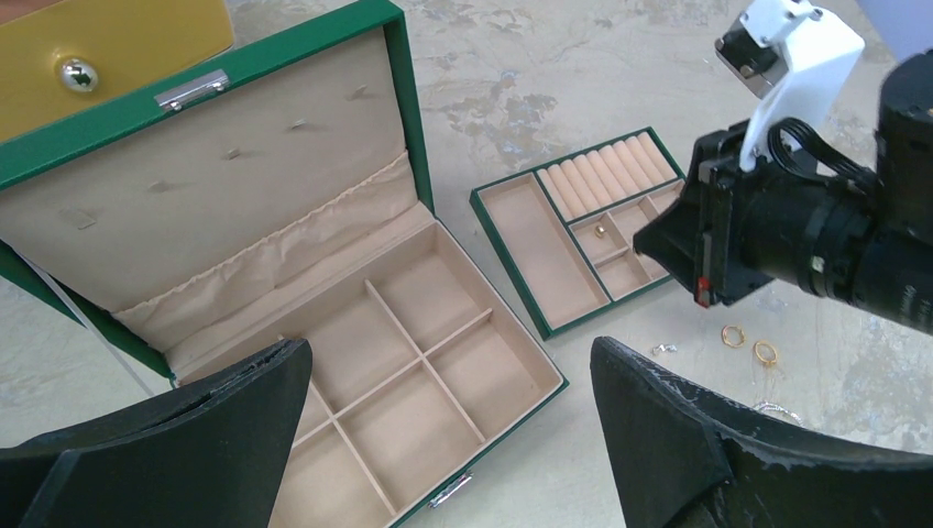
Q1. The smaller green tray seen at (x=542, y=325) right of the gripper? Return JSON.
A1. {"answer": true}

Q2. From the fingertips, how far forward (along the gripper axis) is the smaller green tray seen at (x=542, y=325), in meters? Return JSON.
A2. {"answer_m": 0.164}

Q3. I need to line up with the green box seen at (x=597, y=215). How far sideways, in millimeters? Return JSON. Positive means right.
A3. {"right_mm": 129}

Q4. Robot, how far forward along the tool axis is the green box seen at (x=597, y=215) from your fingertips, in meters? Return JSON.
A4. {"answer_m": 0.266}

